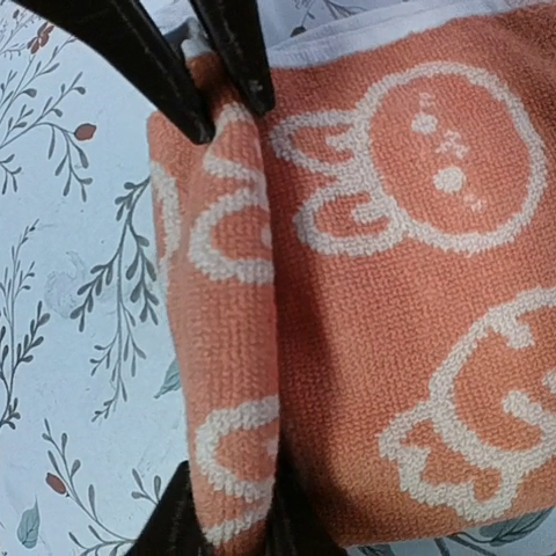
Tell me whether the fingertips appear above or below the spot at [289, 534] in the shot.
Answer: above
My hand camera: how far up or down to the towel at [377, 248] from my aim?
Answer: up: 0.057 metres
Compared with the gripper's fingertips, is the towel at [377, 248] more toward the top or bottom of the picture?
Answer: top
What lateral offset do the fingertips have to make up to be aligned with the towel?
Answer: right: 0.032 metres
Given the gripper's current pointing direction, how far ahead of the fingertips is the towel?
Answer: 0.016 metres
